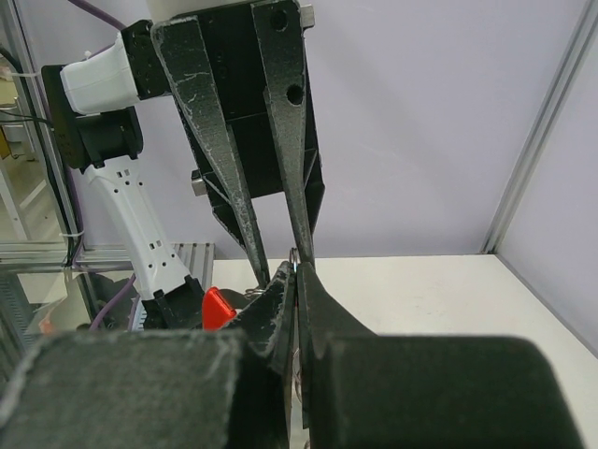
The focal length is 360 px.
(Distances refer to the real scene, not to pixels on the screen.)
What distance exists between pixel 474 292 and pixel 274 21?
77.8 centimetres

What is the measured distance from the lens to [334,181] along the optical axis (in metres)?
0.815

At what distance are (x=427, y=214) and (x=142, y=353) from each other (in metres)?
0.932

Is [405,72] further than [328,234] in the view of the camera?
No

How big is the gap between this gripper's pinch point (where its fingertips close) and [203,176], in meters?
0.083

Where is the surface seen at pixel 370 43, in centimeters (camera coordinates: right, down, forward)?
(13.0, -34.0, 67.0)

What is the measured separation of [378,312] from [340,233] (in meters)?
0.245

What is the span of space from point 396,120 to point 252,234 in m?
0.681

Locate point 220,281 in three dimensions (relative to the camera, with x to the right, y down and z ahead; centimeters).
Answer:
(-16.7, 11.2, 75.3)

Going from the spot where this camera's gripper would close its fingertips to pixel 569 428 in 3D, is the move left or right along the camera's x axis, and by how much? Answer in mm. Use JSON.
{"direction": "right", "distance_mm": 23}

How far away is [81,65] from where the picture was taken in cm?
38.8

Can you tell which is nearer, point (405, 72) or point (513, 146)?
point (405, 72)

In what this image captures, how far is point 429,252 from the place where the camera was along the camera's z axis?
3.189ft

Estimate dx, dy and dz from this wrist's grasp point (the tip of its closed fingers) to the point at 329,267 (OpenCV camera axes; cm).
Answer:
(6.6, 7.4, 67.0)

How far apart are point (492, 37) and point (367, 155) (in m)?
0.324

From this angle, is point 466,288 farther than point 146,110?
Yes

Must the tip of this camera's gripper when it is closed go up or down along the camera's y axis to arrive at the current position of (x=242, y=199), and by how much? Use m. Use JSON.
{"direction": "up", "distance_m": 0.030}

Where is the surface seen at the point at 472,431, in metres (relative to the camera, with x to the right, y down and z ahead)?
(0.014, 0.016, 0.029)

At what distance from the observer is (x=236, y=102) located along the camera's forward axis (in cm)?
18.4

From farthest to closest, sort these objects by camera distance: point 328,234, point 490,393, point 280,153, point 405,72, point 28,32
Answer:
point 328,234
point 405,72
point 28,32
point 280,153
point 490,393

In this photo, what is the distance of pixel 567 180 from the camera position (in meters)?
0.752

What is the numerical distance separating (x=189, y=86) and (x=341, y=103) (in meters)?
0.605

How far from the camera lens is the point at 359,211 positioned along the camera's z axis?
2.850 ft

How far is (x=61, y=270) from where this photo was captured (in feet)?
2.495

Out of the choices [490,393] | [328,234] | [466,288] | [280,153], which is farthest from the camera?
[328,234]

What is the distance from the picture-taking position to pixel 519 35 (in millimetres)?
700

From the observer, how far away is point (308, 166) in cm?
19.6
